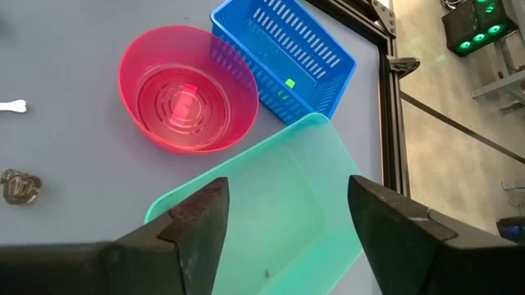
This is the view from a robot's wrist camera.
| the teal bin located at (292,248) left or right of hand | right |
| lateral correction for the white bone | 19.2 centimetres left |
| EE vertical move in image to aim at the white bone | up |
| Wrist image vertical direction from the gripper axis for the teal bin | down |
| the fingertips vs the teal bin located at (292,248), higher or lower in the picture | higher |
